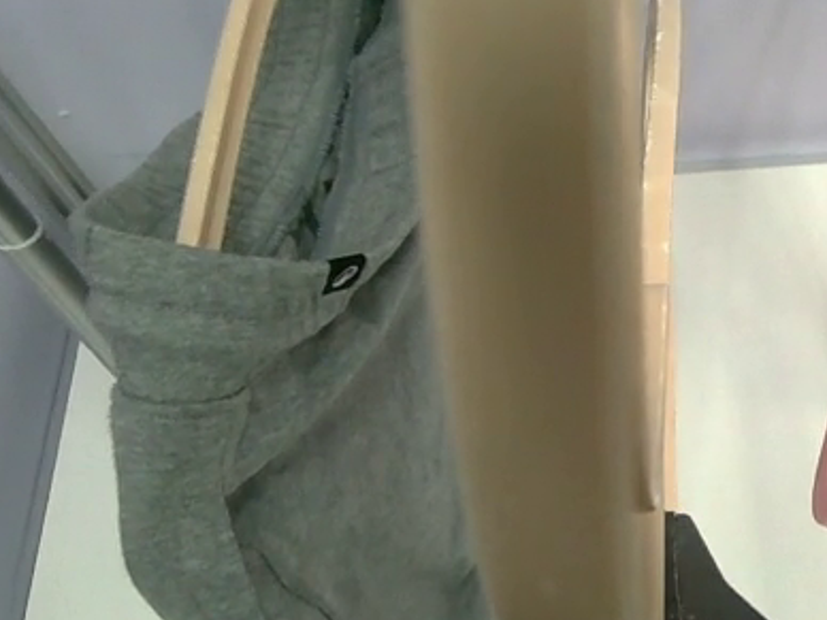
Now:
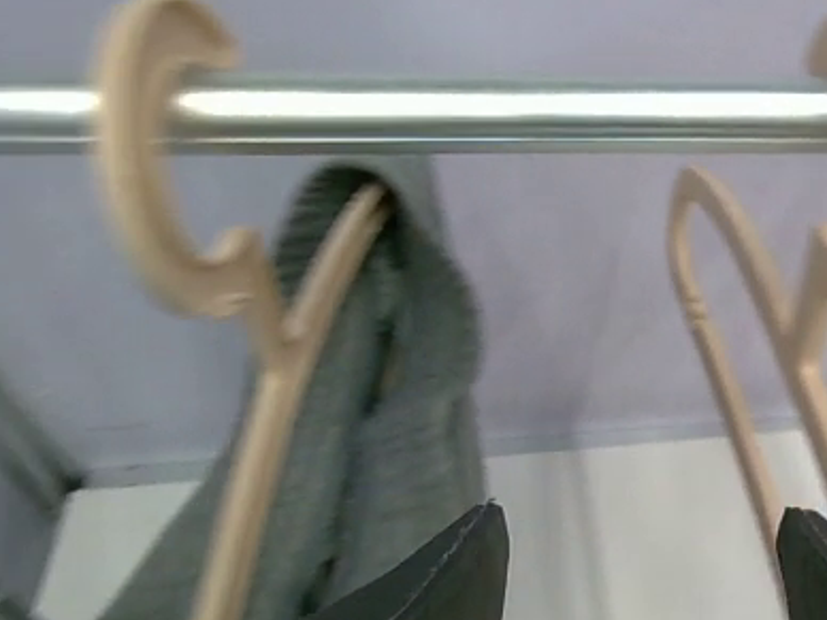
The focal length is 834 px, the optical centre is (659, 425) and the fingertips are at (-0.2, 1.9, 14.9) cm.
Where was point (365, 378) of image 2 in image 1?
[355, 24]
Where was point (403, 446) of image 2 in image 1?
[390, 66]
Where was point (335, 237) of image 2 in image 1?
out of view
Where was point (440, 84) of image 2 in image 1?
out of view
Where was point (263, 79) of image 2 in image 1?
out of view
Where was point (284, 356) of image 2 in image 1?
out of view
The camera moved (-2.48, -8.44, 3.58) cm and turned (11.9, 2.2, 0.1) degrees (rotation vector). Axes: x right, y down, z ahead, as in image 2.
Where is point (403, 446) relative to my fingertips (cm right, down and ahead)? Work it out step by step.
In image 1: (390, 66)
Lens distortion: small
With the camera's turn undone = (390, 66) rotated by (-11.9, -2.2, -0.1) degrees = (372, 254)
Disparity in y = 254 - 446 = -192 px
Pixels from centre = 254 - 425 = -171 px
Depth = (focal length × move down - pixels from centre × move ahead) / disparity = (834 × (-8.44) - (-171) × 3.58) / (-192) = (-7038.96 - (-612.18)) / (-192) = -6426.78 / (-192) = 33.5 cm
Right of the camera = (x - centre x) × depth / focal length = (403 - 659) × 33.5 / 834 = -10.3 cm
Down from the camera = (y - centre y) × depth / focal length = (446 - 425) × 33.5 / 834 = 0.8 cm
From the fingertips = (right, down, depth) - fingertips = (-10.3, 0.8, 33.5) - (-0.2, 1.9, 14.9) = (-10.1, -1.1, 18.6) cm
Would the fingertips close on that exact spot? no
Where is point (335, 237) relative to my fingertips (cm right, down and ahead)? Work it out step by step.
In image 1: out of view, so can't triangulate
Depth ≈ 31.8 cm
Right of the camera = (x - centre x) × depth / focal length = (335 - 659) × 31.8 / 834 = -12.4 cm
Down from the camera = (y - centre y) × depth / focal length = (237 - 425) × 31.8 / 834 = -7.2 cm
From the fingertips = (right, down, depth) - fingertips = (-12.4, -7.2, 31.8) - (-0.2, 1.9, 14.9) = (-12.2, -9.1, 16.9) cm
Would the fingertips close on that exact spot? no
